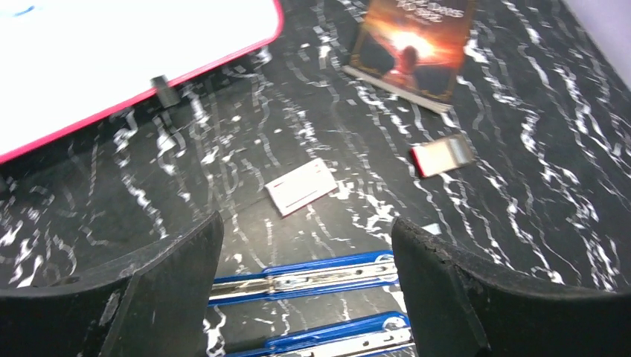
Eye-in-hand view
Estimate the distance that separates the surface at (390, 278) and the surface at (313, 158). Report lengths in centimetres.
Close to 15.7 centimeters.
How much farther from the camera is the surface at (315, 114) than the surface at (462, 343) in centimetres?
Just about 30.7 centimeters.
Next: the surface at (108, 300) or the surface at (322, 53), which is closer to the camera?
the surface at (108, 300)
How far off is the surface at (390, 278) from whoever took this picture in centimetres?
The depth is 34.7 centimeters.
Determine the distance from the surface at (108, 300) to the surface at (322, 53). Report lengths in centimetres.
Somewhere around 39.8 centimeters.
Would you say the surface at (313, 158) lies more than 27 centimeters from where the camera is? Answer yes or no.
yes
